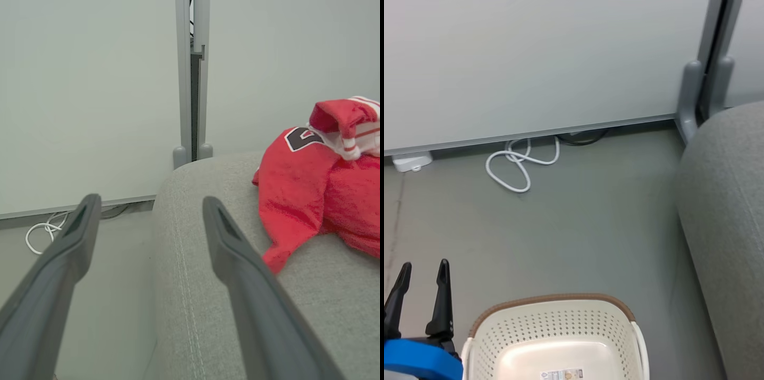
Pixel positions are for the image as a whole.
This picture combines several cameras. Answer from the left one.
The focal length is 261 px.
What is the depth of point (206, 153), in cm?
76.8
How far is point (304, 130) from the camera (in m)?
0.305
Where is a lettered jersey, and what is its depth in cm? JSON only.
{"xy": [352, 201], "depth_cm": 22.9}
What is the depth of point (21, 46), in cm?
58.2
